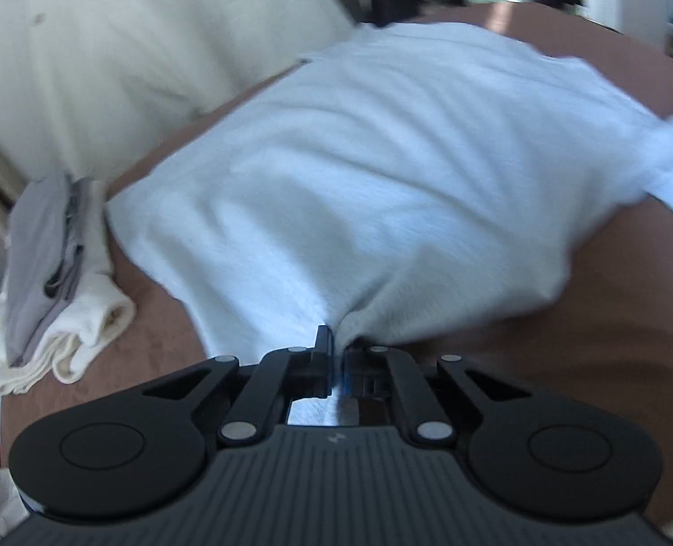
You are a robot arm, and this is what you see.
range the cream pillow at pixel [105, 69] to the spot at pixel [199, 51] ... 22.9 centimetres
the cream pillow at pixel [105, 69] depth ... 51.2 centimetres
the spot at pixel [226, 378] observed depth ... 8.4 centimetres
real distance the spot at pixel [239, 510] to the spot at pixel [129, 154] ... 86.2 centimetres
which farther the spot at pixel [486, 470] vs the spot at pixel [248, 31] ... the spot at pixel [248, 31]
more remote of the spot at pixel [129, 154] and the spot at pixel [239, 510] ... the spot at pixel [129, 154]
